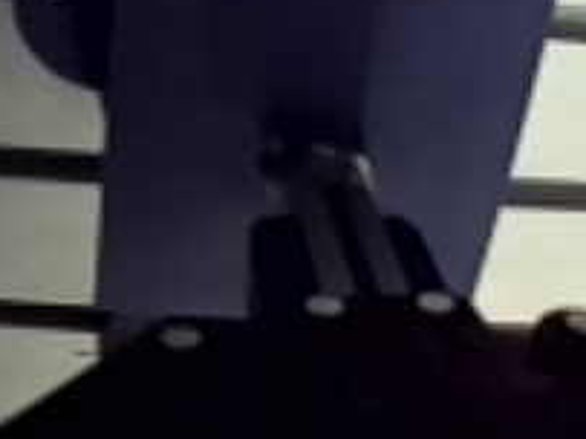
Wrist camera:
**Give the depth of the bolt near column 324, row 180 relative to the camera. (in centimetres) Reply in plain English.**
The bolt near column 324, row 180 has a depth from the camera of 17.8 centimeters.

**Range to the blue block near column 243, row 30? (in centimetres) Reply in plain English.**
The blue block near column 243, row 30 is at a depth of 17.9 centimeters.

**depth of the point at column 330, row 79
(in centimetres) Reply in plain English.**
The depth at the point at column 330, row 79 is 18.6 centimeters.

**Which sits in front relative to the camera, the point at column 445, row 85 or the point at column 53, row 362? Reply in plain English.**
Between the point at column 445, row 85 and the point at column 53, row 362, the one more in the foreground is the point at column 445, row 85.

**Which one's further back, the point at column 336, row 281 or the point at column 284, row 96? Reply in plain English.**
In terms of distance to the camera, between the point at column 336, row 281 and the point at column 284, row 96 the larger belongs to the point at column 284, row 96.

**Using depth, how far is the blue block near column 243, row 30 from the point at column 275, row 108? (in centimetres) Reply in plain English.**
As the crow flies, the blue block near column 243, row 30 to the point at column 275, row 108 is 1.5 centimeters.

